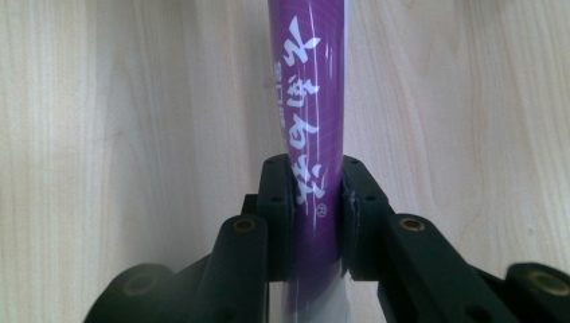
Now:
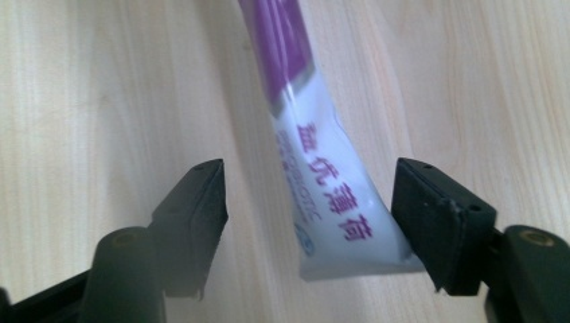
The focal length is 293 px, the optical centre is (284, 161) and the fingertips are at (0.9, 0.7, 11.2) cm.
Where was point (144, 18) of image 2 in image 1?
[163, 52]
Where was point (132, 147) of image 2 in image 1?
[147, 185]
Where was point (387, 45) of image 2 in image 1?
[411, 86]
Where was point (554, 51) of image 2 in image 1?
out of view
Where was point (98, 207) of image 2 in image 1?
[111, 248]
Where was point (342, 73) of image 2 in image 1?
[363, 114]
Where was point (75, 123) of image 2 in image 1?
[91, 158]
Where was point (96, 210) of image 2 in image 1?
[108, 251]
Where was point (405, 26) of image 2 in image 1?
[429, 67]
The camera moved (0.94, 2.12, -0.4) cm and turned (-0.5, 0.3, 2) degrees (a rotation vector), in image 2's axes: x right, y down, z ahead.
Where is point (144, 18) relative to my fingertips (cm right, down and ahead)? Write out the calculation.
Same point in image 1: (163, 52)
Lens distortion: small
With the camera's turn undone = (163, 52) rotated by (0.5, -0.3, -2) degrees = (157, 53)
Parallax in y = 53 − 18 = 35 px
Pixels from centre = 53 − 161 = -108 px
Depth = (focal length × move down − pixels from centre × move ahead) / parallax = (293 × 2.12 − (-108) × (-0.4)) / 35 = (621.16 − 43.2) / 35 = 577.96 / 35 = 16.5 cm
Right of the camera = (x − centre x) × depth / focal length = (144 − 284) × 16.5 / 293 = -7.9 cm
Down from the camera = (y − centre y) × depth / focal length = (18 − 161) × 16.5 / 293 = -8.1 cm
From the fingertips = (right, down, depth) − fingertips = (-7.9, -8.1, 16.5) − (0.9, 0.7, 11.2) = (-8.8, -8.8, 5.3) cm
Is that point where the fingertips would close? no
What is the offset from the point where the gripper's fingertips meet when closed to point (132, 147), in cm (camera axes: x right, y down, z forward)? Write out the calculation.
Same point in image 1: (147, 185)
Lens distortion: small
With the camera's turn undone = (147, 185) rotated by (0.5, -0.3, -2) degrees = (146, 187)
Parallax in y = 187 − 147 = 40 px
Pixels from centre = 187 − 161 = 26 px
Depth = (focal length × move down − pixels from centre × move ahead) / parallax = (293 × 2.12 − 26 × (-0.4)) / 40 = (621.16 − (-10.4)) / 40 = 631.56 / 40 = 15.8 cm
Right of the camera = (x − centre x) × depth / focal length = (132 − 284) × 15.8 / 293 = -8.2 cm
Down from the camera = (y − centre y) × depth / focal length = (147 − 161) × 15.8 / 293 = -0.8 cm
From the fingertips = (right, down, depth) − fingertips = (-8.2, -0.8, 15.8) − (0.9, 0.7, 11.2) = (-9.1, -1.5, 4.6) cm
Is that point where the fingertips would close? no
